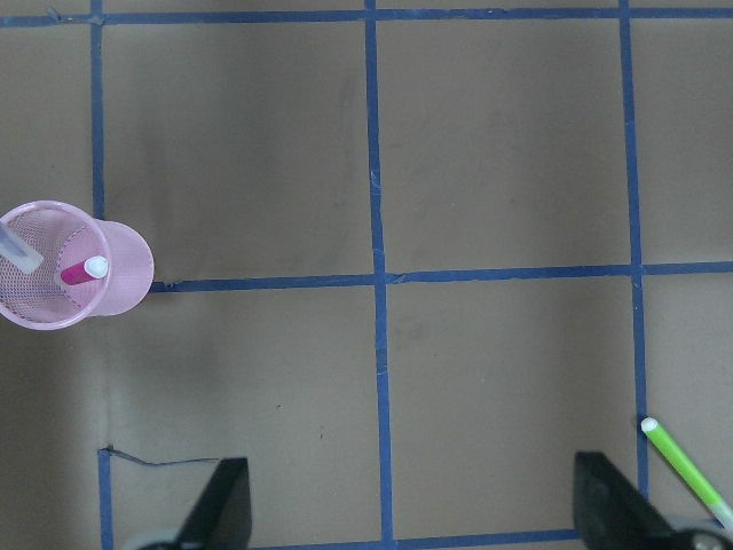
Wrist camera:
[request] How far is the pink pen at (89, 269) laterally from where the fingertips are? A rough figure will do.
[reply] Estimate: 0.20 meters to the left.
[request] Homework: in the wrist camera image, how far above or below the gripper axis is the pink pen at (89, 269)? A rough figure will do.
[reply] 0.04 meters up in the wrist view.
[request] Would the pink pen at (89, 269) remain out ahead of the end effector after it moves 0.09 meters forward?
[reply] Yes.
